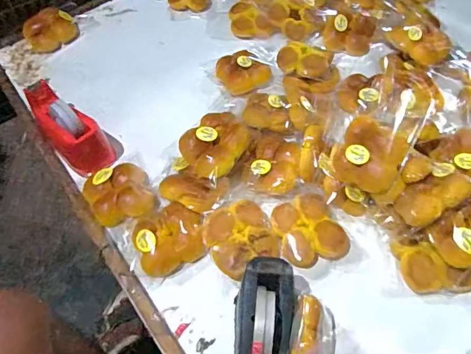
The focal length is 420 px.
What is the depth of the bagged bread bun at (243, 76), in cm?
92.7
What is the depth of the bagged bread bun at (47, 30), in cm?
102.1
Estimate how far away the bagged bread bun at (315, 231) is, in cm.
69.8
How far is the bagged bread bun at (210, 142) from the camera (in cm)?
75.9
